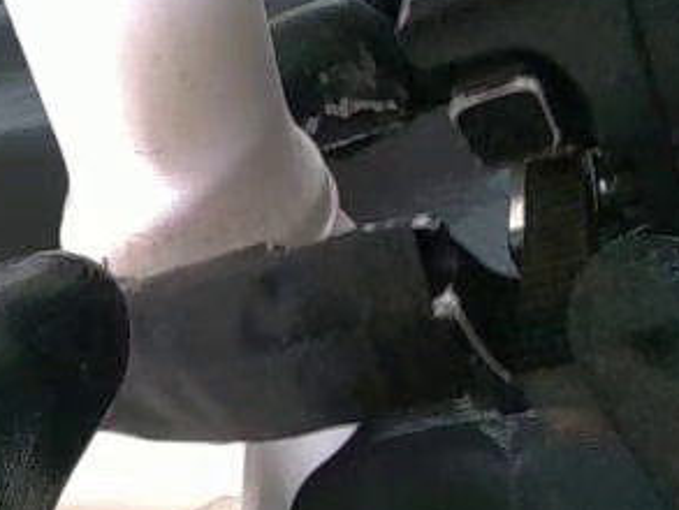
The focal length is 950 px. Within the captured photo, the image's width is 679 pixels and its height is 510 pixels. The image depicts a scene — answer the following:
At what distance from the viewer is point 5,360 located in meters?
0.07

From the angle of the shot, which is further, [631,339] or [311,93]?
[311,93]

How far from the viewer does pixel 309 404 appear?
11.3cm

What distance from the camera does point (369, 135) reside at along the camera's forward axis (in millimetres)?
161

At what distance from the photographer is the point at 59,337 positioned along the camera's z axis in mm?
81

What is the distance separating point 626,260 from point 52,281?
2.17 inches

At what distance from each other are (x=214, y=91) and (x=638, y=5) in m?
0.06

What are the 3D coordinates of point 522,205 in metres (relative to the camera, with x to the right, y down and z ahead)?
(0.023, -0.006, 0.121)

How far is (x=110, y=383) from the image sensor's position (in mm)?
94

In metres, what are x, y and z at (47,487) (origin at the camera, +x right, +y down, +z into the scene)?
(-0.025, 0.020, 0.077)

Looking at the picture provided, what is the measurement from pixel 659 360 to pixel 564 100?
4.4 cm

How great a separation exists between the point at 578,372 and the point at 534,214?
0.071ft

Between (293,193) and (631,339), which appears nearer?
(631,339)

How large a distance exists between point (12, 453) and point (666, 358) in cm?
5.5

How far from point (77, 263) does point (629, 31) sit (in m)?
0.07

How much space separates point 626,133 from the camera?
11.3 centimetres

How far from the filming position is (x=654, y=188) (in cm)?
11.5

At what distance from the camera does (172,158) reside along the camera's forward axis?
138 millimetres

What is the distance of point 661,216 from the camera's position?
0.12 m

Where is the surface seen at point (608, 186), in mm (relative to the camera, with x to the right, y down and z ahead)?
(33, -8, 118)
